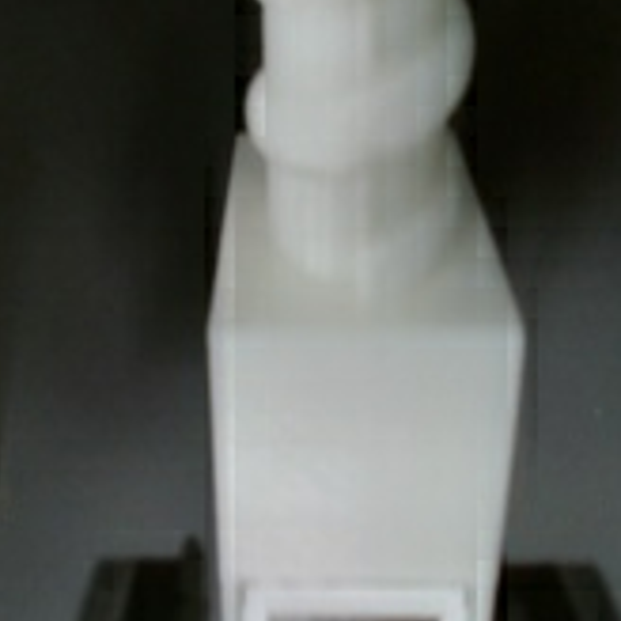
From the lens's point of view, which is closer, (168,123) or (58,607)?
(168,123)

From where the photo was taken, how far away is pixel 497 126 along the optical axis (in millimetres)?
87

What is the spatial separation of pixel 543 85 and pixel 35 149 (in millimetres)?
73

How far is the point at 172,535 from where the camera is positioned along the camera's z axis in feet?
0.35

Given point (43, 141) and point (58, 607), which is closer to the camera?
point (43, 141)

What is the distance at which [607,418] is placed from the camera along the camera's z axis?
4.01 inches

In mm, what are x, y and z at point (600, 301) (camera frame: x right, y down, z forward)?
(46, -1, 95)

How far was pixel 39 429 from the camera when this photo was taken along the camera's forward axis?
0.10 metres

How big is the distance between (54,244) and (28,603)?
1.69 inches

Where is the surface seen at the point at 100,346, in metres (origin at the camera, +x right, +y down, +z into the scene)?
(-0.033, 0.003, 0.095)

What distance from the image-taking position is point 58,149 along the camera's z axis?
0.280 ft

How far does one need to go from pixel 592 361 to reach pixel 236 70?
63mm

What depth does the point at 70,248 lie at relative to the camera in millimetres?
90

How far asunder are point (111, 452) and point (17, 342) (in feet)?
0.06

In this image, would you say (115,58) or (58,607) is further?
(58,607)

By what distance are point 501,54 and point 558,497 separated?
48 mm

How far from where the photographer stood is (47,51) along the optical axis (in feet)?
0.27

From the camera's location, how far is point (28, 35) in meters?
0.08

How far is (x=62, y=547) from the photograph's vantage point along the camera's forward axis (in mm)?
106

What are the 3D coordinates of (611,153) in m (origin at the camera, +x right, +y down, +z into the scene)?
(0.044, -0.013, 0.089)
